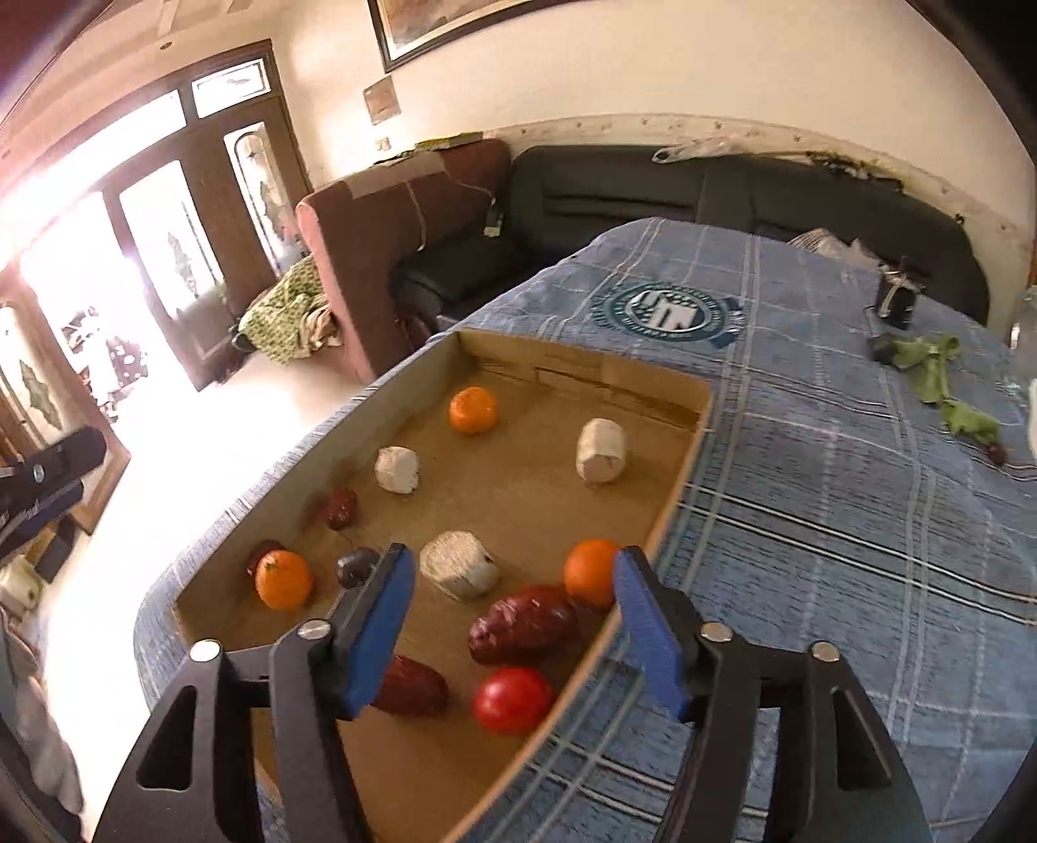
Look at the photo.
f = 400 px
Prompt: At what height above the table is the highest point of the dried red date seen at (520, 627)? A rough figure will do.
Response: 3 cm

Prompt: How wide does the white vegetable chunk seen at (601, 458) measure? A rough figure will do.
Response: 3 cm

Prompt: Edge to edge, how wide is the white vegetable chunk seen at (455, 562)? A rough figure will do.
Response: 4 cm

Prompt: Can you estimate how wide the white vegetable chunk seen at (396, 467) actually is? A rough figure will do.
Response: 3 cm

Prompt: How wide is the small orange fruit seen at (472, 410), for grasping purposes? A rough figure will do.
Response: 3 cm

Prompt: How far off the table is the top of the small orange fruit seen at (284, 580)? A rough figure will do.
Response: 3 cm

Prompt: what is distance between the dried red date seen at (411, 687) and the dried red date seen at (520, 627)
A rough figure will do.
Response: 5 cm

